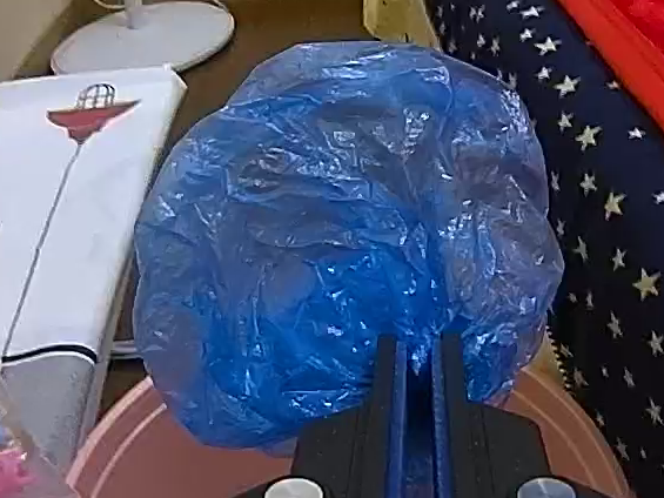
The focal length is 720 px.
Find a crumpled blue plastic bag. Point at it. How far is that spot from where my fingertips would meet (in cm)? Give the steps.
Where the fingertips would meet: pixel (420, 382), depth: about 12.9 cm
Crumpled blue plastic bag: pixel (346, 247), depth: about 12.6 cm
Forward = object depth - fingertip depth = 12.6 - 12.9 = -0.3 cm
Right of the fingertips: about -1.3 cm
Down from the fingertips: about -2.5 cm
Total distance = sqrt(forward^2 + right^2 + down^2) = sqrt((-0.3)^2 + (-1.3)^2 + (-2.5)^2) = 2.8 cm
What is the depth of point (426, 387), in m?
0.121
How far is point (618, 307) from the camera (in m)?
0.262
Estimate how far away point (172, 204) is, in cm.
13.4
